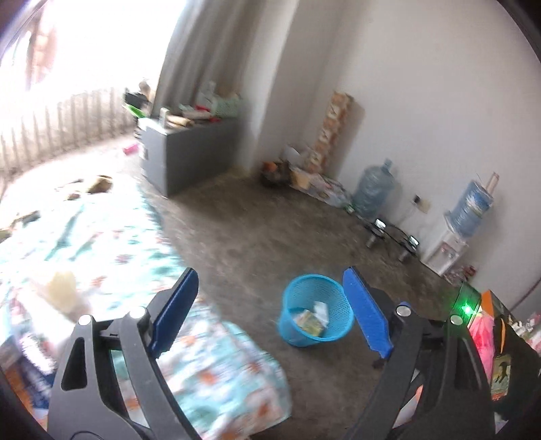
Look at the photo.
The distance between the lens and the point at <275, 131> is 1507 millimeters.
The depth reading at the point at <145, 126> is 983 millimeters.
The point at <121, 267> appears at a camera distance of 257 millimeters.
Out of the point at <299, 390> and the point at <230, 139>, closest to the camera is the point at <299, 390>.
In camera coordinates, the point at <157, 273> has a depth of 273 millimeters.
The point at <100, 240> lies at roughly 275 millimeters from the camera.
